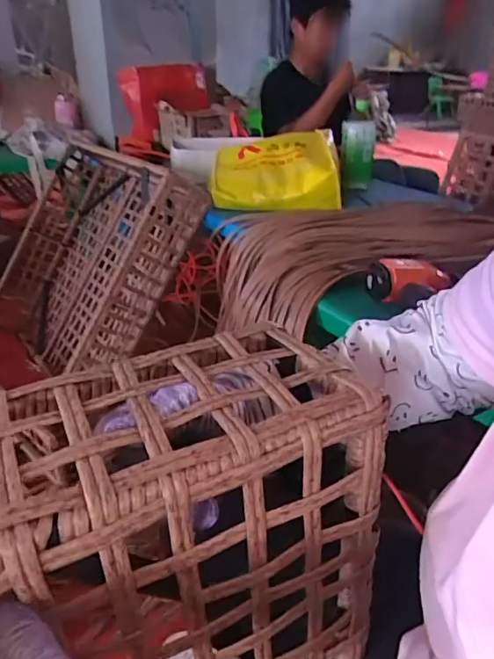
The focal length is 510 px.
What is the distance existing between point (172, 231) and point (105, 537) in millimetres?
963

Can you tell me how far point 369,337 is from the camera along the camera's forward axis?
381 mm

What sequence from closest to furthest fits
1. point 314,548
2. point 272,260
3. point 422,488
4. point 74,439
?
point 74,439 → point 314,548 → point 272,260 → point 422,488

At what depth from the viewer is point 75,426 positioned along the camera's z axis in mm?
274

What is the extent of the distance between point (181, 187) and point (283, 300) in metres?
0.465

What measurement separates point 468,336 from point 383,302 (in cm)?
42.1

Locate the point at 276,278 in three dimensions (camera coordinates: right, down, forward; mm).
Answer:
(50, -86, 864)

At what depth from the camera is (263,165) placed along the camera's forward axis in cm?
116.5

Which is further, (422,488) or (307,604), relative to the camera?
(422,488)

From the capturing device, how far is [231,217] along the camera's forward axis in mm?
1135

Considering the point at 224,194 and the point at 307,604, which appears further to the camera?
the point at 224,194

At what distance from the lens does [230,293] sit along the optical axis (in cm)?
103.4

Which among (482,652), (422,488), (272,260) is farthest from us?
(422,488)

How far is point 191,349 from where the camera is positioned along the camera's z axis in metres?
0.356

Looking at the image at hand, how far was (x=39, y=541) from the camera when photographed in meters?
0.214

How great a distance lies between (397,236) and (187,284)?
3.725 feet

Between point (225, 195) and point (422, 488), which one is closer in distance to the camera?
point (422, 488)

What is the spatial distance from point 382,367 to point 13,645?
0.889 feet

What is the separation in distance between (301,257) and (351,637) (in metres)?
0.613

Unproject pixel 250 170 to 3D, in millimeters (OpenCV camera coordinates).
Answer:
(7, -363, 1165)

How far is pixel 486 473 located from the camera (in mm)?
252

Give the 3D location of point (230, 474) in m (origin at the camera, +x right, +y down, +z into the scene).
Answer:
(-0.008, 0.071, 0.250)

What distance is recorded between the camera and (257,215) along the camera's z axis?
3.567 feet
